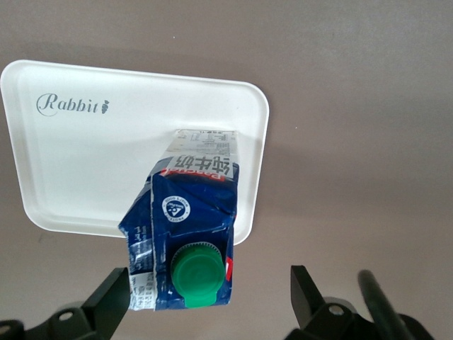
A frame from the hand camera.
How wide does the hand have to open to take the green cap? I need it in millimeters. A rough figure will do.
29 mm
